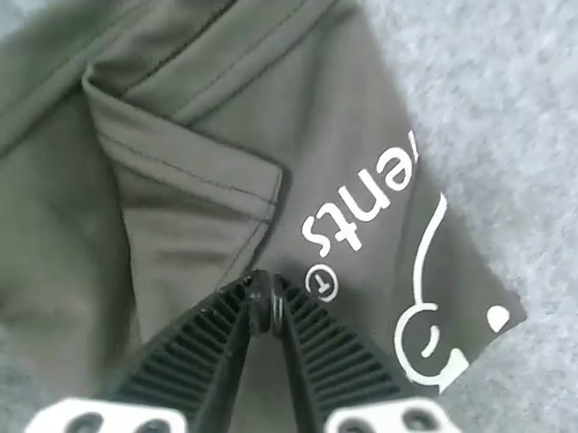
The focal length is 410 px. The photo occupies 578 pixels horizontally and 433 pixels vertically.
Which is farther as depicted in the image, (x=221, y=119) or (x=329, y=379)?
(x=221, y=119)

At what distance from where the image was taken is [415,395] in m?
0.081

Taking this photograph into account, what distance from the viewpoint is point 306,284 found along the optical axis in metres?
0.140

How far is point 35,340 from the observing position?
134 millimetres

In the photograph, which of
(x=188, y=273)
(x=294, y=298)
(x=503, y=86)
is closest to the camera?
(x=294, y=298)

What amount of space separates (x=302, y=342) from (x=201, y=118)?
0.087 meters

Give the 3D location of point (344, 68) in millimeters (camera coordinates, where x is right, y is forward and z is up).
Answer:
(17, 147, 54)

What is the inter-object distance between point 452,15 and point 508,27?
0.027 meters

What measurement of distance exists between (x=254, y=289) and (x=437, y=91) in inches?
4.52

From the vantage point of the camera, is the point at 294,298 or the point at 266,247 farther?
the point at 266,247

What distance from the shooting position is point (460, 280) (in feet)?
0.469

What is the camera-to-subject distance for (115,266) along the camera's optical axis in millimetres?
141

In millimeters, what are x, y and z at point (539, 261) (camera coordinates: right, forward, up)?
(107, 181, -20)

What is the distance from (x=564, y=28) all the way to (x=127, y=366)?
8.52 inches

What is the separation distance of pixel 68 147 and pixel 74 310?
0.176 ft

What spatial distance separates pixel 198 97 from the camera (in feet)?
0.465

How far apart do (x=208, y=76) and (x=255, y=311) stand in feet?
0.268

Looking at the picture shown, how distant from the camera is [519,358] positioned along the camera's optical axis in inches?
7.06

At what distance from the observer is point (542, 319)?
0.181 m

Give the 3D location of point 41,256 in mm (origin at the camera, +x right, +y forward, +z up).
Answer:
(-81, 130, -13)

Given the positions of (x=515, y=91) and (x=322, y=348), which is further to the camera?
(x=515, y=91)

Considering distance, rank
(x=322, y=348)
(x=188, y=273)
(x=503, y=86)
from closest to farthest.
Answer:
(x=322, y=348)
(x=188, y=273)
(x=503, y=86)

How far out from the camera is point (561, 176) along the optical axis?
182 mm
